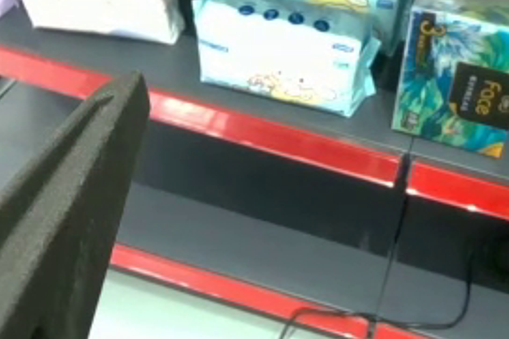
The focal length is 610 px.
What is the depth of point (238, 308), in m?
1.083
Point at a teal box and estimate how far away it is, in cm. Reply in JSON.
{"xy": [476, 25], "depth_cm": 58.8}
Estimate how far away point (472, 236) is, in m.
1.065
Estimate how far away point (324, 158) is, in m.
0.736
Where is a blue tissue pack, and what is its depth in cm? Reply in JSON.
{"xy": [289, 49], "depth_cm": 69.8}
